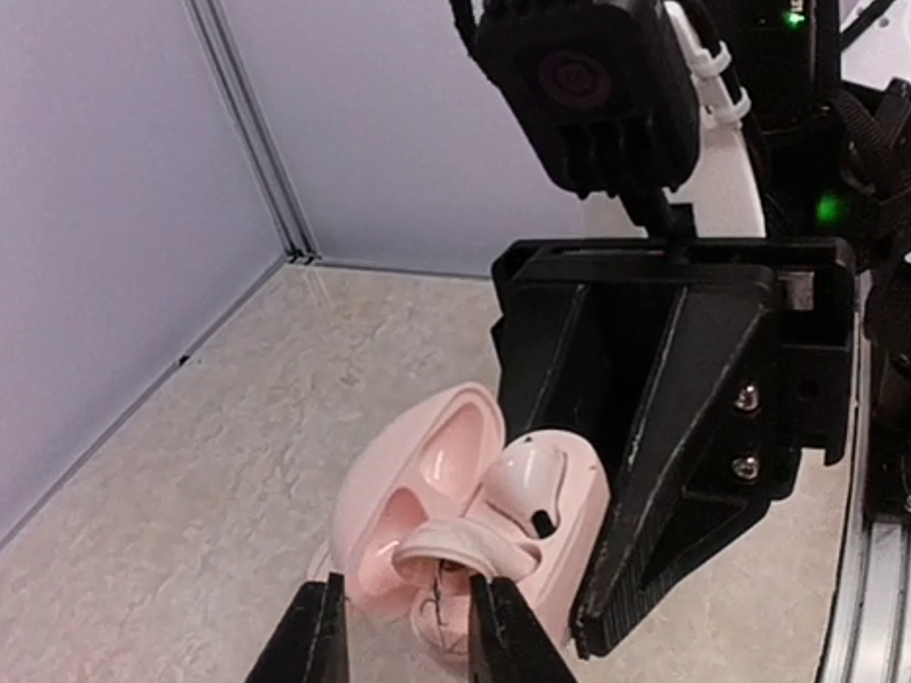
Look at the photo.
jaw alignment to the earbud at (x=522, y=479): 0.02 m right and 0.01 m up.
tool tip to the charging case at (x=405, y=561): 0.01 m.
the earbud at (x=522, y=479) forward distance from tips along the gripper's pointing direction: 0.02 m.
